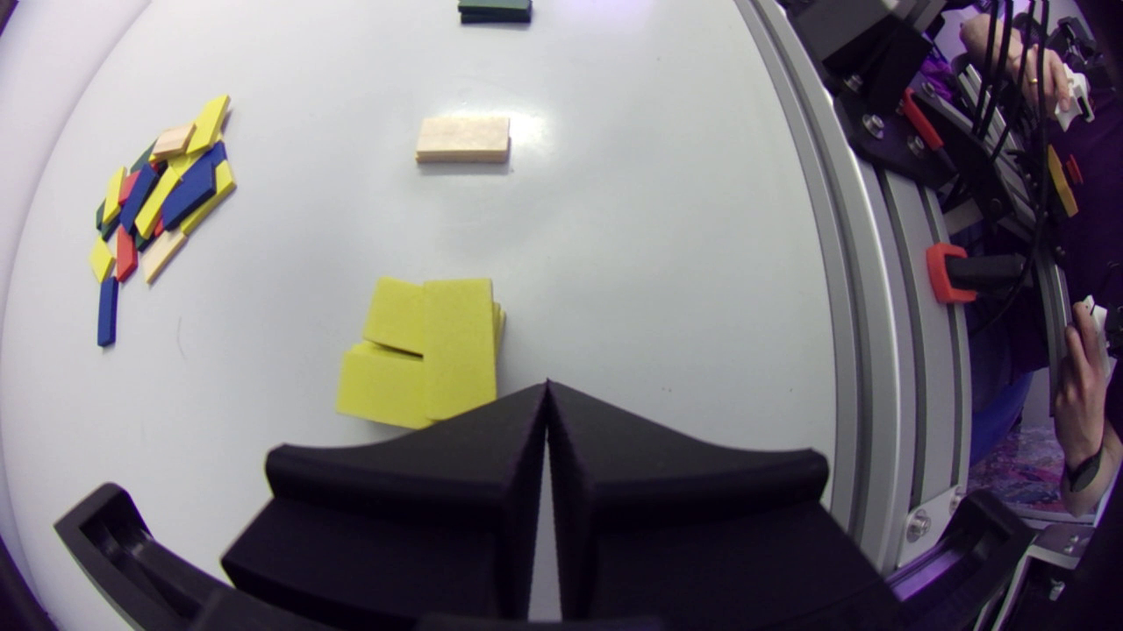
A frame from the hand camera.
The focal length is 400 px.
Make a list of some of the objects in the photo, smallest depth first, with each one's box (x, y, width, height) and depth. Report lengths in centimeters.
1. yellow block: [337, 342, 95, 87], 11.5 cm
2. yellow block: [423, 279, 74, 141], 11.7 cm
3. yellow block: [362, 277, 62, 78], 12.2 cm
4. yellow block: [179, 160, 57, 75], 15.3 cm
5. natural wooden block: [415, 117, 95, 46], 15.9 cm

